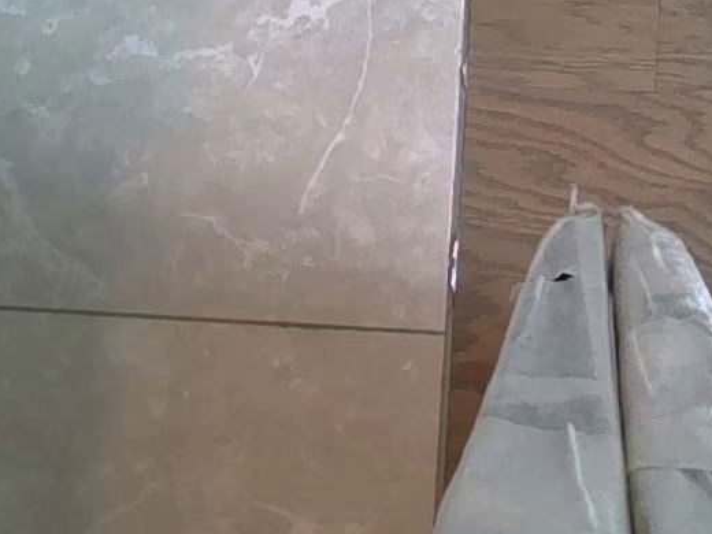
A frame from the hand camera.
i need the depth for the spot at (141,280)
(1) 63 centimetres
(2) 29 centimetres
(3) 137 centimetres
(1)
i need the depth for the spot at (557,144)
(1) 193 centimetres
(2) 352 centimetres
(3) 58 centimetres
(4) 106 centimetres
(3)
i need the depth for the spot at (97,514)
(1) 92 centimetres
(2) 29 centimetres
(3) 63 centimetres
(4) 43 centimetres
(3)
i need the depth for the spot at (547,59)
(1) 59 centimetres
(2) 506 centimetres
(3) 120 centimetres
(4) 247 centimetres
(1)
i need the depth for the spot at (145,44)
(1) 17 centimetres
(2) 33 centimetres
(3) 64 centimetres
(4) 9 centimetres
(3)
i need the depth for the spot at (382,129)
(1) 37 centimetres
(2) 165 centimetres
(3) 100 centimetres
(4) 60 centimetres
(4)
